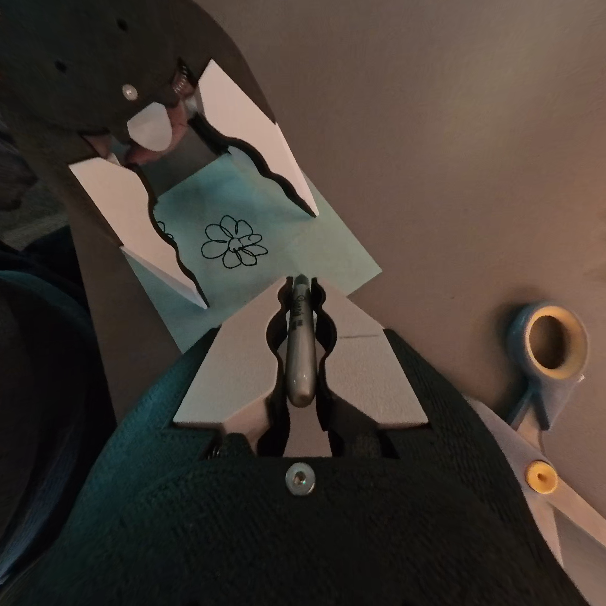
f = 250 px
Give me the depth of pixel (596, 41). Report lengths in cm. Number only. 21
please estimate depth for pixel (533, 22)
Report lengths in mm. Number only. 214
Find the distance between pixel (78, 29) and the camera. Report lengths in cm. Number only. 10
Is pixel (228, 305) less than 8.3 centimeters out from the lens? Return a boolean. false
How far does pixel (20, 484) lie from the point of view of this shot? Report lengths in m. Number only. 0.18
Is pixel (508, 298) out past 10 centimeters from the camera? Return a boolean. true
